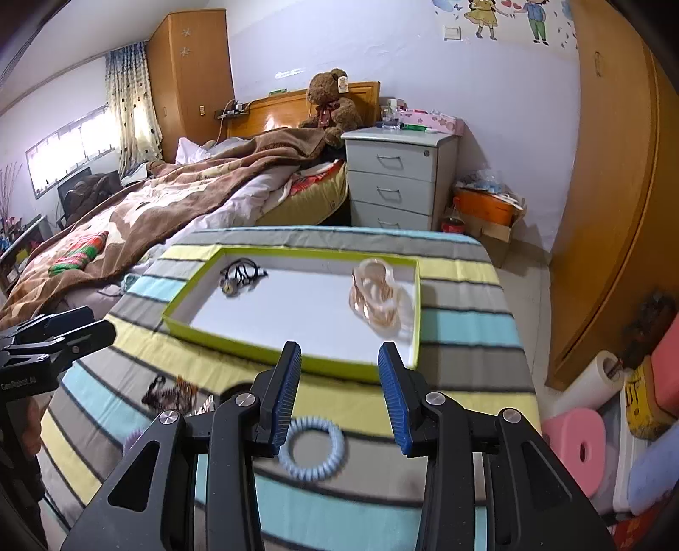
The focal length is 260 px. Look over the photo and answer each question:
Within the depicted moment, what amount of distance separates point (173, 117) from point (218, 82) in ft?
1.637

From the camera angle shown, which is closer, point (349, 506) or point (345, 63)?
point (349, 506)

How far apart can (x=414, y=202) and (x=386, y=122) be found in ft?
1.386

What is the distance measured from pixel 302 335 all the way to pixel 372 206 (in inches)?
36.75

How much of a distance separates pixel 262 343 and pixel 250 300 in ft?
0.240

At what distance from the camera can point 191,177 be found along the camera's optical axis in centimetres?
117.1

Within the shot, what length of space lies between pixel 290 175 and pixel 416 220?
54.6 cm

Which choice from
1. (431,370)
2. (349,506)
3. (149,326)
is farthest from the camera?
(149,326)

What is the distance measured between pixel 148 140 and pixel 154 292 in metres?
2.648

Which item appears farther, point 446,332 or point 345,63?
point 345,63

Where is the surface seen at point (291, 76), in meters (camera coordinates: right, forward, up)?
(-0.326, 1.382, 1.467)

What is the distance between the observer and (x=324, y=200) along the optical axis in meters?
1.041

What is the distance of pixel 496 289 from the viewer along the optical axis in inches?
11.59

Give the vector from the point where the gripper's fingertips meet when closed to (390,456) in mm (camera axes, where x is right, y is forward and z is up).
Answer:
(39, 36, -95)

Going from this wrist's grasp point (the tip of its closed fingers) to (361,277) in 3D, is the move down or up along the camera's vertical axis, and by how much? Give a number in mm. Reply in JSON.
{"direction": "up", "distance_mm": 44}

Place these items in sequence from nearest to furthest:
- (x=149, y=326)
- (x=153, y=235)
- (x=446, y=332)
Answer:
(x=446, y=332), (x=149, y=326), (x=153, y=235)

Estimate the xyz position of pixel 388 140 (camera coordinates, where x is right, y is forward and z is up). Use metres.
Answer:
(0.189, 0.861, 0.542)

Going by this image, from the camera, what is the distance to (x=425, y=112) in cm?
99.9

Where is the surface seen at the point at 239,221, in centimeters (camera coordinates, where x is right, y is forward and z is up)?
(-29.4, 72.6, 18.7)

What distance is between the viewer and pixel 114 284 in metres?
0.488

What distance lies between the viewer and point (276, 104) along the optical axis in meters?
1.502

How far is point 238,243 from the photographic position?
0.432 meters

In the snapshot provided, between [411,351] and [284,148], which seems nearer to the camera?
[411,351]

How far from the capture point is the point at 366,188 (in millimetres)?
1055

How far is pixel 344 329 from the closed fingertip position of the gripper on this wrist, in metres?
0.139

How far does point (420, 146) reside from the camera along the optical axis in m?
0.815

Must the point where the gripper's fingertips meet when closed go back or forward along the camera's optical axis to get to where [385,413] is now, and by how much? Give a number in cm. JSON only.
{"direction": "forward", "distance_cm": 6.5}
